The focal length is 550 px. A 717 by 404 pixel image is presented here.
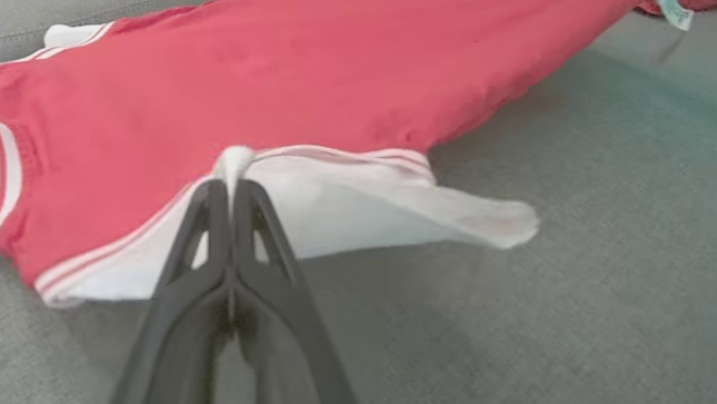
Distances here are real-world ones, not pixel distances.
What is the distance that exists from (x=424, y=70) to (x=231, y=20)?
0.172 meters

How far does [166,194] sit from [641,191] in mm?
244

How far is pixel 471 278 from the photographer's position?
0.249m

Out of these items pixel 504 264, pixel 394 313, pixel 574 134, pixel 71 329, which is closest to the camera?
pixel 71 329

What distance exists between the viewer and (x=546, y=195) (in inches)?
11.72

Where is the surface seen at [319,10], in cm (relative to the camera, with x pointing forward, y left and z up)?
(43.8, 3.0, 15.6)

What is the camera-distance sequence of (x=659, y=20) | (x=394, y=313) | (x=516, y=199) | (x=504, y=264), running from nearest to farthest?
(x=394, y=313) → (x=504, y=264) → (x=516, y=199) → (x=659, y=20)

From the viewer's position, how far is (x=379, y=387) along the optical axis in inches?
8.06

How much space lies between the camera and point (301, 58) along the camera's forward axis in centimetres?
36.2

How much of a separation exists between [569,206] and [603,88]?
13.4 centimetres

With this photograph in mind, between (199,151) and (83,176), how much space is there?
0.057 m

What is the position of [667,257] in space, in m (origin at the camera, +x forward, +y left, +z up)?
(0.289, -0.139, -0.024)

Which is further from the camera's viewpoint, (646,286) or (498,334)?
(646,286)

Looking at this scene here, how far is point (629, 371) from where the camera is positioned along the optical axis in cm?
23.9

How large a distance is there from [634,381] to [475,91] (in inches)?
5.37

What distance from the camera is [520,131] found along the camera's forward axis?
335 millimetres

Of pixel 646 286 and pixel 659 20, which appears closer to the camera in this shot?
pixel 646 286

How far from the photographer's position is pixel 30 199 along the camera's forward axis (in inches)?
8.68

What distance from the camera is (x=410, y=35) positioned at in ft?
1.282

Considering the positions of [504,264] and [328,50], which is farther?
[328,50]

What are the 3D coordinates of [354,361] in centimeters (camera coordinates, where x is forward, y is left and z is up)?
(20.9, 0.2, -5.8)

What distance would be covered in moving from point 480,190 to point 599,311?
2.87 inches

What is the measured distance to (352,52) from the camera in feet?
1.210
